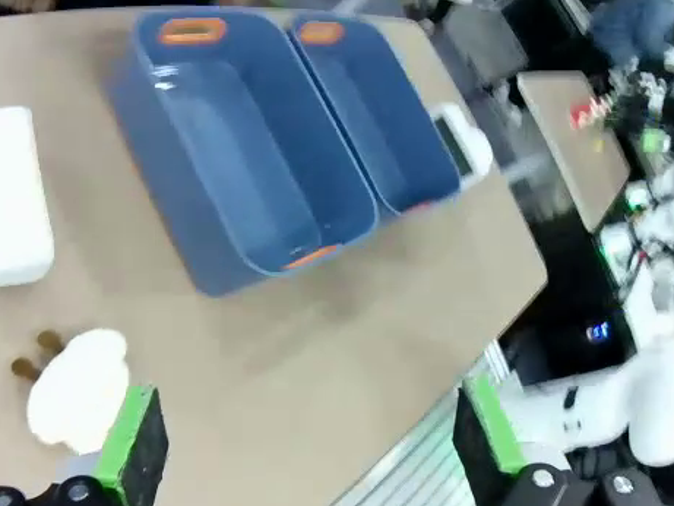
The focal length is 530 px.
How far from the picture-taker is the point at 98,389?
1.187 ft

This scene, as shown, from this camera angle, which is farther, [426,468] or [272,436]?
[426,468]

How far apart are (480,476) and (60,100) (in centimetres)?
49.4

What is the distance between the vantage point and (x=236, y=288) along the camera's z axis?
0.47m

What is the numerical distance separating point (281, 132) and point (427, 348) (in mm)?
340

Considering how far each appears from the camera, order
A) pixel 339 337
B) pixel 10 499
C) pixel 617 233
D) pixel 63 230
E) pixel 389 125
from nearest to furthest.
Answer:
pixel 10 499 → pixel 63 230 → pixel 339 337 → pixel 389 125 → pixel 617 233

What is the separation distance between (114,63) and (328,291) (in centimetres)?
35.0

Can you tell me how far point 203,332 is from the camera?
482mm

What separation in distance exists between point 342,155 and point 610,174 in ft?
6.57

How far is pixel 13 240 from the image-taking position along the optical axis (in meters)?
0.32

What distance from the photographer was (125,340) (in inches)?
15.76

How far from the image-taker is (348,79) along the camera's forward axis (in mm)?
767

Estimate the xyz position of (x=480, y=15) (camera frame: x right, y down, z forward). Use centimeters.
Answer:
(123.9, -202.0, 411.3)

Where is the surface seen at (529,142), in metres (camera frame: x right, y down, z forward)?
(1.373, -0.779, 3.546)

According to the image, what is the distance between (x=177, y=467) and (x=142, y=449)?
341 millimetres

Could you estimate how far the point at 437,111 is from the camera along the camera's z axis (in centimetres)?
84.3

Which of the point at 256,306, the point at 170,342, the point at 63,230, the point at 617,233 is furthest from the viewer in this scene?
the point at 617,233

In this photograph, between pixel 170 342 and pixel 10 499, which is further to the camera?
pixel 170 342

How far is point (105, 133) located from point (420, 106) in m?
0.43

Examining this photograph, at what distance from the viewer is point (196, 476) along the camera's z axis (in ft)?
1.40

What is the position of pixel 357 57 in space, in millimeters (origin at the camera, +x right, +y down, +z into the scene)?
(32, -288, 749)

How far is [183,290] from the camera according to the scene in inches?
19.01

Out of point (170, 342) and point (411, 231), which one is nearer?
point (170, 342)
